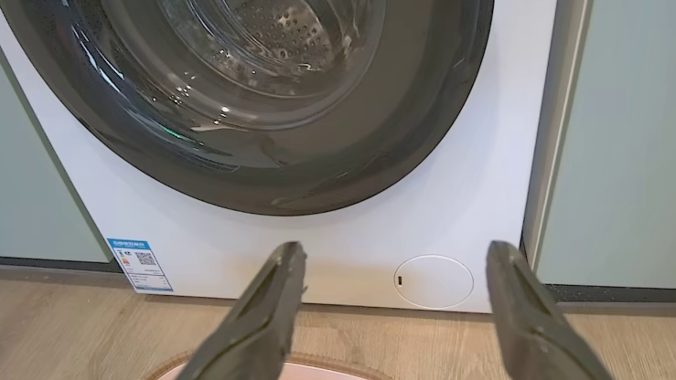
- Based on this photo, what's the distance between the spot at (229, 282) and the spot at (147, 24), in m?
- My estimate is 0.386 metres.
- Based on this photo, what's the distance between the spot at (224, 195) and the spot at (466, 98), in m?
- My estimate is 0.309 metres.
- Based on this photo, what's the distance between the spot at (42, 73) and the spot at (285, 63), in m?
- My estimate is 0.259 metres.
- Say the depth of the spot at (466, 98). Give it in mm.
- About 417 millimetres from the camera.
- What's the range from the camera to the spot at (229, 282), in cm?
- Maybe 71.9 centimetres.
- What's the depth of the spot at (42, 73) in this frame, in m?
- Looks like 0.512 metres.
